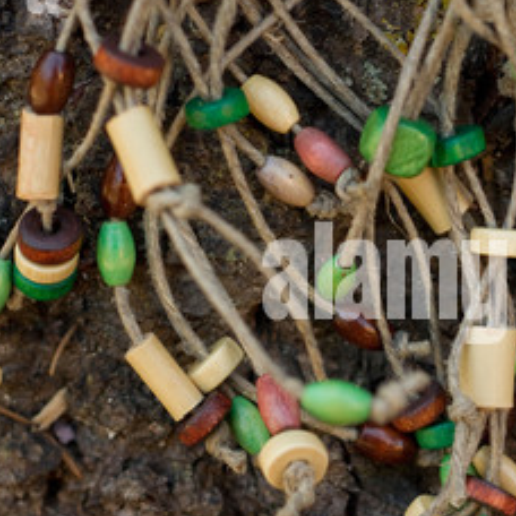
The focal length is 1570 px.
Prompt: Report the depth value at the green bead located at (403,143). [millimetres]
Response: 225mm

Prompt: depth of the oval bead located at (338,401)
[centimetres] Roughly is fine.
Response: 21cm

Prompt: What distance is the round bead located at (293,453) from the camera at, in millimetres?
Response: 224mm

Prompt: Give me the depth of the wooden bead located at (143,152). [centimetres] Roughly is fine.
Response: 21cm

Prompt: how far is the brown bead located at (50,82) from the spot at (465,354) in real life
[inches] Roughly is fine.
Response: 3in

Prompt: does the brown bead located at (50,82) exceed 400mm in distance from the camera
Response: no

